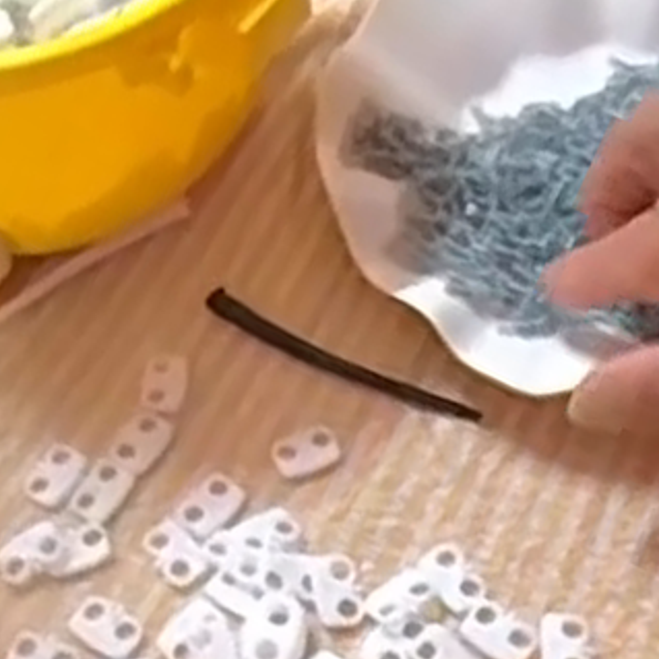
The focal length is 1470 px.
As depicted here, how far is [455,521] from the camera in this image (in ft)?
1.30

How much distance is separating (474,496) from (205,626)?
8.1 cm

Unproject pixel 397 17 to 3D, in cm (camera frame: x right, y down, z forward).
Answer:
(2.2, -10.0, 47.2)

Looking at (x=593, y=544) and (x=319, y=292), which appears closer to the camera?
(x=593, y=544)

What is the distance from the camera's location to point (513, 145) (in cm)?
44.9

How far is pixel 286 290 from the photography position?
437 millimetres

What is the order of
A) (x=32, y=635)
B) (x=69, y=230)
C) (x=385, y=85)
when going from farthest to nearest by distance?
1. (x=385, y=85)
2. (x=69, y=230)
3. (x=32, y=635)

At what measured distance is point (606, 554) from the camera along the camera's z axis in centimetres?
39.2

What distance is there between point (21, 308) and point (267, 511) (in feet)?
0.34

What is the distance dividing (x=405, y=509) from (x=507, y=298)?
6.7 cm

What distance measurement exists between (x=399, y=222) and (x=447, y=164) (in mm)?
28

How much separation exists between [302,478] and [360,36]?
0.492 feet

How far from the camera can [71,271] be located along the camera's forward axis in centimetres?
44.2

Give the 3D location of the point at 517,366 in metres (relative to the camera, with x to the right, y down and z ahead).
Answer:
(0.051, 0.010, 0.402)

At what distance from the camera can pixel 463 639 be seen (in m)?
0.38

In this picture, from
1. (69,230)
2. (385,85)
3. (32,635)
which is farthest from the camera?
(385,85)

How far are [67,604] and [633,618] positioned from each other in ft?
0.48

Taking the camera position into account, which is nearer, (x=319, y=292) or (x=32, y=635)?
(x=32, y=635)

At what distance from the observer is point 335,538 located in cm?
39.4

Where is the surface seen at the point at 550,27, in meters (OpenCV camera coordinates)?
(0.072, -0.099, 0.487)

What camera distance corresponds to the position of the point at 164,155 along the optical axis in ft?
1.35

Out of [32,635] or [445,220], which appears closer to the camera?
[32,635]

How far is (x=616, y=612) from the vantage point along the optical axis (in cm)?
38.3
